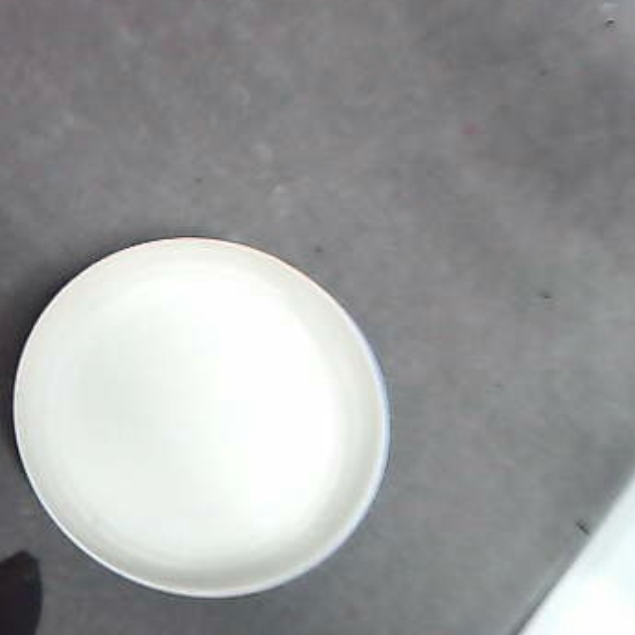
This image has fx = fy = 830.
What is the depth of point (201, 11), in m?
0.569
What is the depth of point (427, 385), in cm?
53.9
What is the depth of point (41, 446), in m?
0.441
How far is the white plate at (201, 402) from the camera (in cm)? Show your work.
True size ≈ 20.7 cm
Opposite edges: (68, 285), (332, 549)
Size in pixels = sqrt((332 - 68)^2 + (549 - 285)^2) = 373 px
Distance from the camera = focal length * true size / size in pixels = 830 * 20.7 / 373 = 46.1 cm
